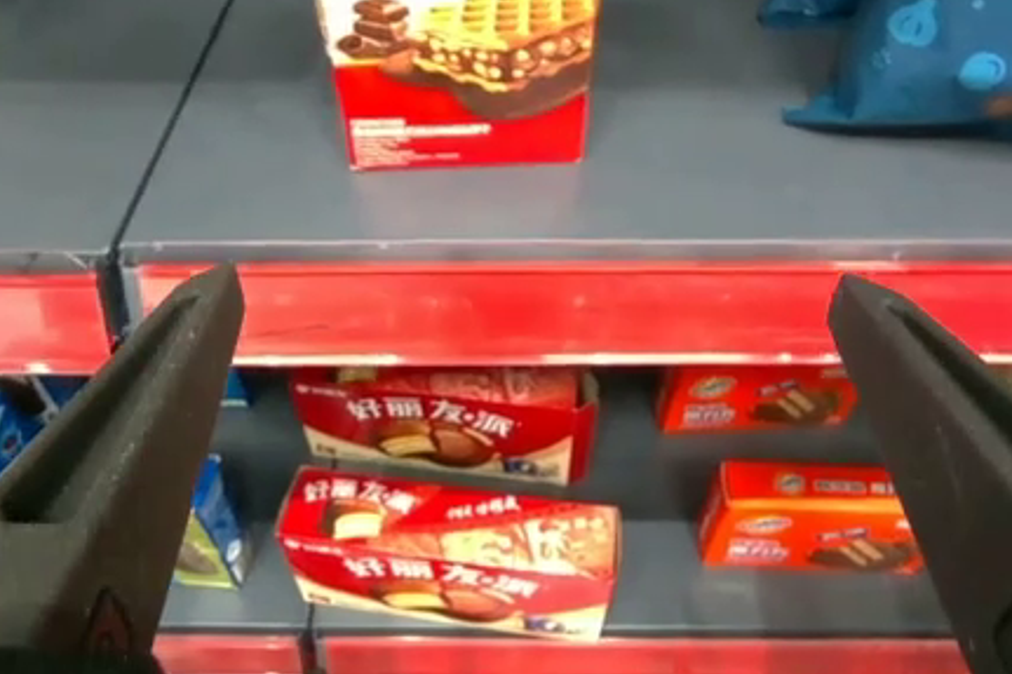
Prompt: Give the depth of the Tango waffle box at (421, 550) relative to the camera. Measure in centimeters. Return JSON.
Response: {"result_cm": 52.3}

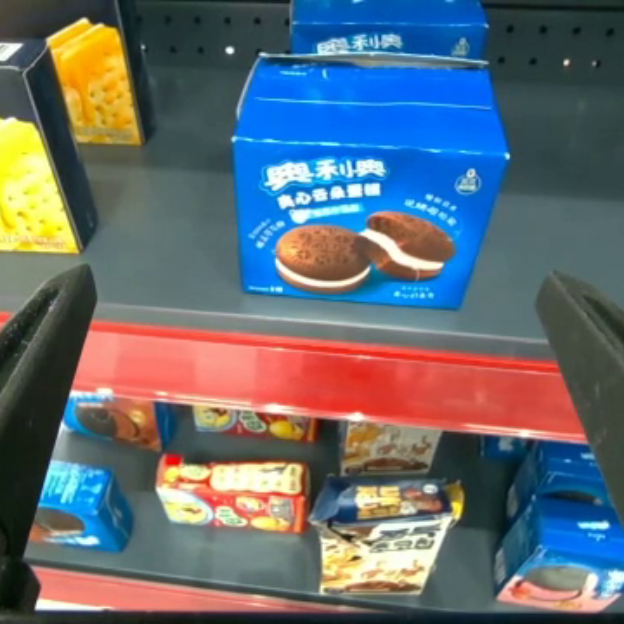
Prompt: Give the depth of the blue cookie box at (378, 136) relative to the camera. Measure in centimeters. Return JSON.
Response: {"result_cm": 21.4}

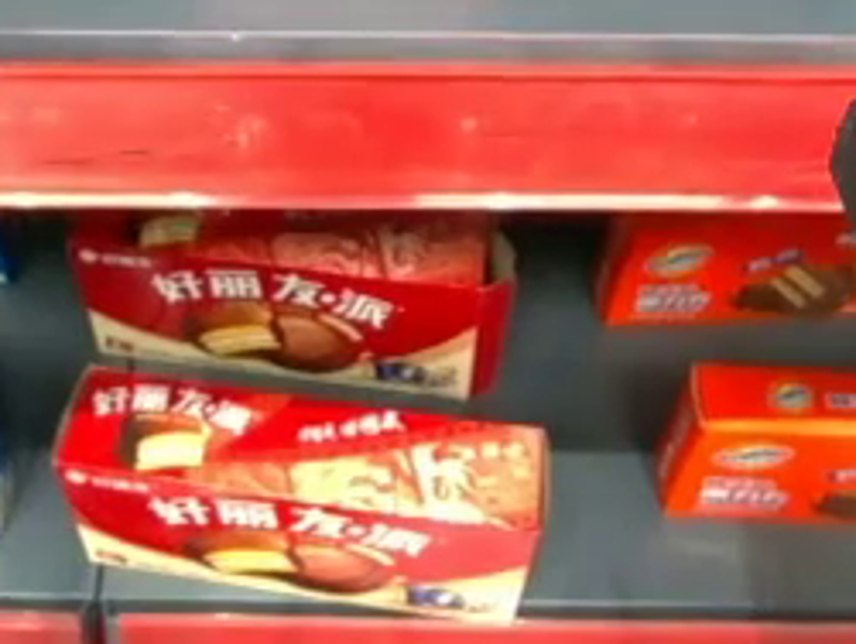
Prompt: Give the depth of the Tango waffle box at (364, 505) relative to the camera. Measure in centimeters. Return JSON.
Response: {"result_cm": 52.5}

